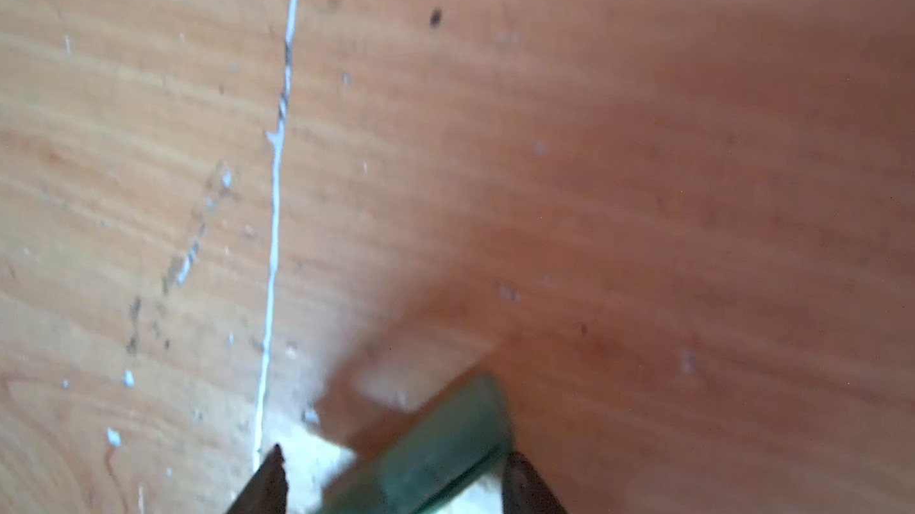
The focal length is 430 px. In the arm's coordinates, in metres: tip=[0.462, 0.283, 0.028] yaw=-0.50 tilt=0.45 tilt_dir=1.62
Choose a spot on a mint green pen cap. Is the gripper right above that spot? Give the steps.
Mint green pen cap: at (461, 438)
Spot straight below the gripper: (401, 471)
Offset right in the picture ~ 0.014 m
Offset up in the picture ~ 0.009 m
Picture right, in the arm's axes = (cos(yaw), sin(yaw)) = (cos(-0.50), sin(-0.50)) = (0.878, -0.479)
Picture up, in the arm's axes = (-sin(yaw), cos(yaw)) = (0.479, 0.878)
Move = offset right * picture right + offset up * picture up = 0.014 * (0.878, -0.479) + 0.009 * (0.479, 0.878) = (0.017, 0.001) m
Goal = tip + move = (0.462, 0.283) + (0.017, 0.001) = (0.479, 0.284) m
Length of the move = sqrt(0.017**2 + 0.001**2) = 0.017 m
Lined up (within 0.02 m)? 0.017 < 0.02, so yes
